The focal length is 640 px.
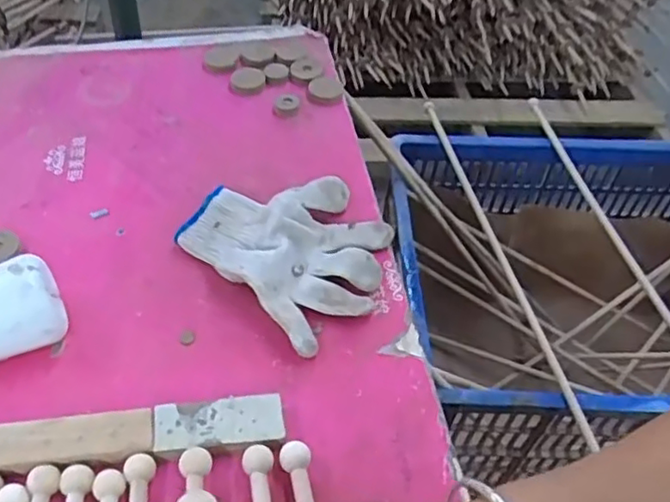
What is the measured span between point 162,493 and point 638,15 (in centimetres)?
160.1

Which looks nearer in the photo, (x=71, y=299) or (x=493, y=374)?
(x=71, y=299)

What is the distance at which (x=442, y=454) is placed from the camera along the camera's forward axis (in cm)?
41.3

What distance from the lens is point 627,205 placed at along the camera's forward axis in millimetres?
1111

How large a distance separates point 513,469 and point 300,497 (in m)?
0.57

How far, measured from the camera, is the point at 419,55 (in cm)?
158.2

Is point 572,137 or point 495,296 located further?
point 572,137

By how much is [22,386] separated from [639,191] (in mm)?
989

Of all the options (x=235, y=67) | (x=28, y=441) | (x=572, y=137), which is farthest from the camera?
(x=572, y=137)

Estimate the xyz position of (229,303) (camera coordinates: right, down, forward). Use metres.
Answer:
(-0.079, 0.039, 0.475)

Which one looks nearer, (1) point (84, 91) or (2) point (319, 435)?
(2) point (319, 435)

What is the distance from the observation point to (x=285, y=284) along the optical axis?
475 millimetres

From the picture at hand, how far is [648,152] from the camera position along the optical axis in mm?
1026

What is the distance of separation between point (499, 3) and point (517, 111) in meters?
0.25

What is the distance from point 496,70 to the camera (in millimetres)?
1588

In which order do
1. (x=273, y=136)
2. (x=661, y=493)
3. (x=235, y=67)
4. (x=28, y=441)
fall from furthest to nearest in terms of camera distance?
(x=235, y=67), (x=273, y=136), (x=28, y=441), (x=661, y=493)

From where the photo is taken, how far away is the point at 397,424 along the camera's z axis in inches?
16.77

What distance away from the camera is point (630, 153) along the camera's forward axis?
3.377ft

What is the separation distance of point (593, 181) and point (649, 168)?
84mm

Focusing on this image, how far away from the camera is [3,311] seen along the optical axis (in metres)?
0.40

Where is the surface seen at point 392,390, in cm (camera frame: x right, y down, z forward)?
(3.9, 9.5, 44.1)

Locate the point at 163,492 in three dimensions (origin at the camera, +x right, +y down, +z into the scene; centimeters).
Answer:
(-10.6, 14.9, 39.2)

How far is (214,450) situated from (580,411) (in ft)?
1.56
